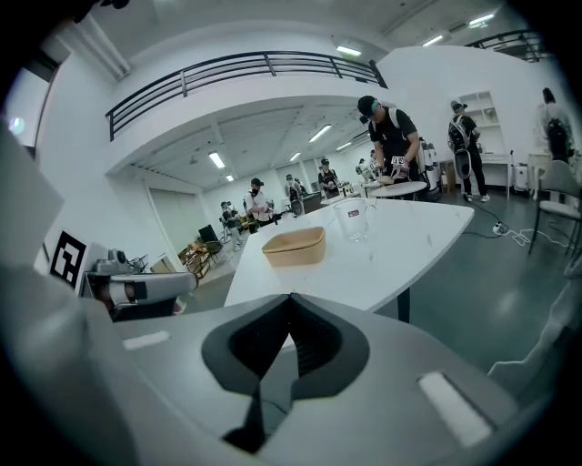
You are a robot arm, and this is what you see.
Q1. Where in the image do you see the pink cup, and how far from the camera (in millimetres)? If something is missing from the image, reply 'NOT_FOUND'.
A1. NOT_FOUND

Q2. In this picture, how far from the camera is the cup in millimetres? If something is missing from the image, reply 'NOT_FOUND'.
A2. I'd say 311 millimeters.

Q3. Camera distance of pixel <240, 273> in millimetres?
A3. Its depth is about 383 millimeters.

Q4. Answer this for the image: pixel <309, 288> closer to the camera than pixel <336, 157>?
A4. yes

